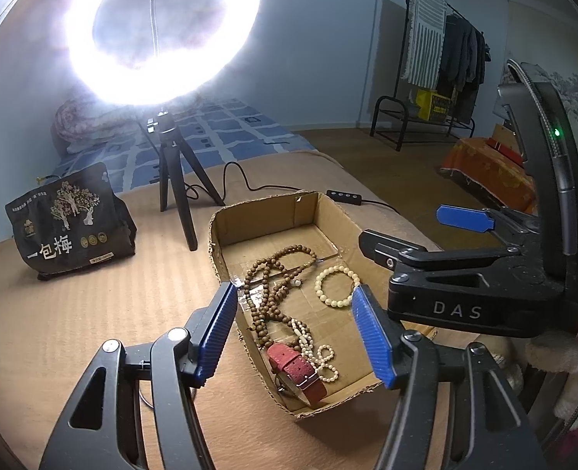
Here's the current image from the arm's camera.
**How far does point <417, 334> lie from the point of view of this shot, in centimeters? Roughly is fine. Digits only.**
7

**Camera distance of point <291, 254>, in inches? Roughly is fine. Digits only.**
13

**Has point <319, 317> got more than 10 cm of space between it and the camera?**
yes

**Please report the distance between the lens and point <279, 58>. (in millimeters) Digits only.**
1321

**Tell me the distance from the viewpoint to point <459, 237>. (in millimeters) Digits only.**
892

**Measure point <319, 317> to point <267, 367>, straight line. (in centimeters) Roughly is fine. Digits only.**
8

